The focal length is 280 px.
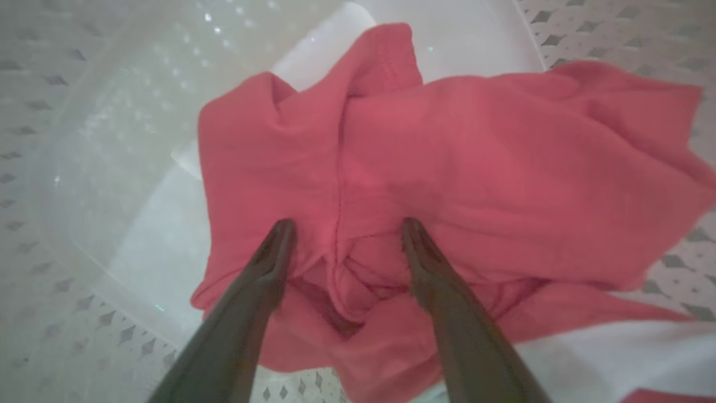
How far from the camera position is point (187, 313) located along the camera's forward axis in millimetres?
160

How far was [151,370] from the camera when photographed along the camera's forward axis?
146 mm

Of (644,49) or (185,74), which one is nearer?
(185,74)

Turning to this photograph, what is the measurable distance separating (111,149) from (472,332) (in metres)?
0.163

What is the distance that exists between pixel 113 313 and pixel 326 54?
0.182 meters

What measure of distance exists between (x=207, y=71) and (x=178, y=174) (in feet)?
0.182

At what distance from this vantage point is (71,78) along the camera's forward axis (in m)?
0.099

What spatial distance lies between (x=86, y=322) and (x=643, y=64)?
1.330 feet

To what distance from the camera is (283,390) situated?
160 millimetres

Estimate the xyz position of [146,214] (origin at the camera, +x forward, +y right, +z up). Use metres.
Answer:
(0.143, -0.111, -0.012)

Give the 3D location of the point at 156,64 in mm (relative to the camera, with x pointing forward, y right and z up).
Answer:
(118, -88, 57)

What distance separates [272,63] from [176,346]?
6.78 inches

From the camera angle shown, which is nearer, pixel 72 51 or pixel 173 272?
pixel 72 51

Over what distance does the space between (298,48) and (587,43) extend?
20.0 cm

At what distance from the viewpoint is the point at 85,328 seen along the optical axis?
0.133 m

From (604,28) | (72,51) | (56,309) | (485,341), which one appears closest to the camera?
(485,341)

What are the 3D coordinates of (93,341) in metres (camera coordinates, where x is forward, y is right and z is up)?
(0.133, -0.135, -0.077)

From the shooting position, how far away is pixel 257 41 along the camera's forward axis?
0.434 ft

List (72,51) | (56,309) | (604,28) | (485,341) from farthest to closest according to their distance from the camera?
(604,28) > (56,309) > (72,51) > (485,341)

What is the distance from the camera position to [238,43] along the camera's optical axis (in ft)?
0.425

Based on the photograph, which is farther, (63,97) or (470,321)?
(63,97)

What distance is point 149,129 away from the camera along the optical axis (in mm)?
130

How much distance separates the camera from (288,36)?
13.6 cm
